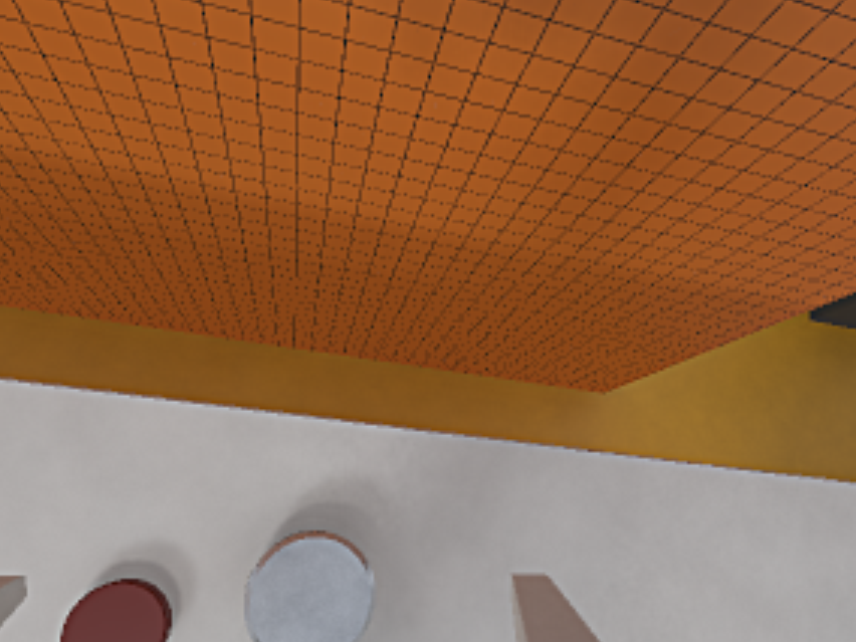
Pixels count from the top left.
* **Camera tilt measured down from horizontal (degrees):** 69 deg
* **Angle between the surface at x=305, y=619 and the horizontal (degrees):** 0 deg
